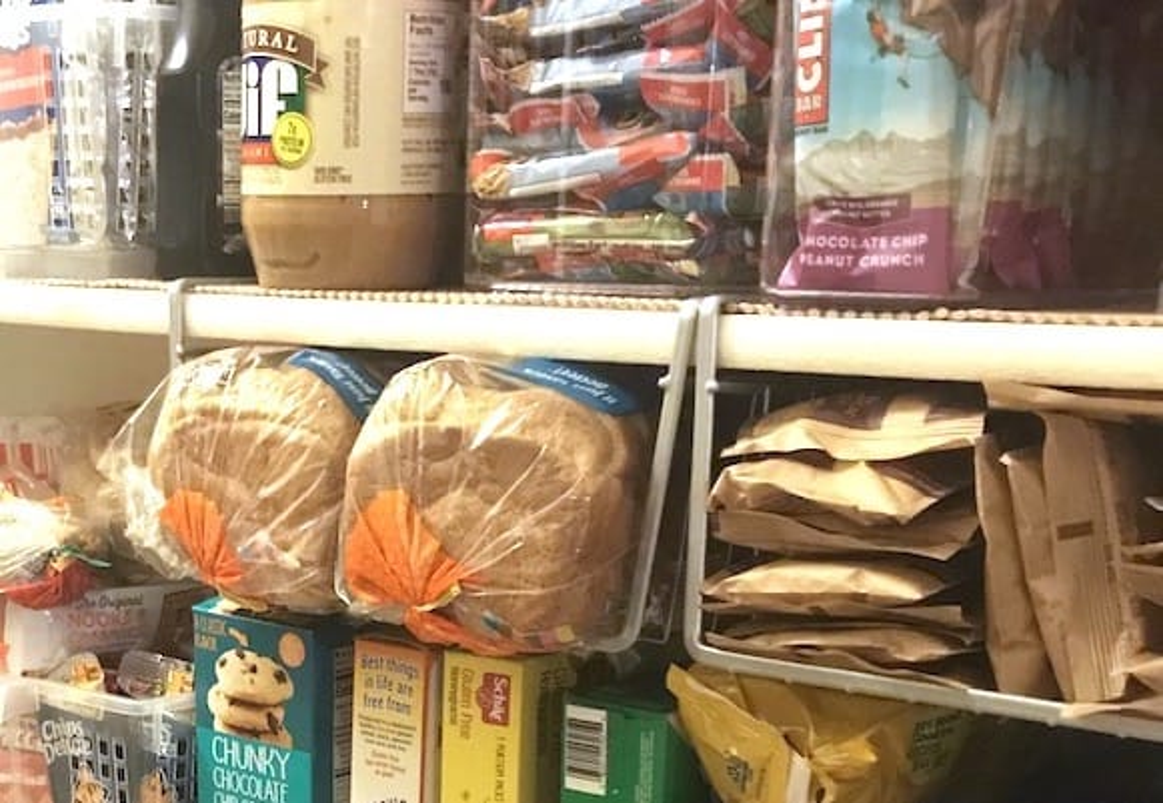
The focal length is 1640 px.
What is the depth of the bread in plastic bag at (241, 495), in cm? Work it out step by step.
Endpoints: (100, 464), (346, 464)
Real size ≈ 14.9 cm
Size in the image = 346 - 100 = 246 px
Depth = focal length × real size / size in the image = 1640 × 14.9 / 246 = 99.3 cm
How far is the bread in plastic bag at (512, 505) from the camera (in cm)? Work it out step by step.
Endpoints: (343, 503), (644, 503)
Real size ≈ 16.7 cm
Size in the image = 644 - 343 = 301 px
Depth = focal length × real size / size in the image = 1640 × 16.7 / 301 = 91.0 cm
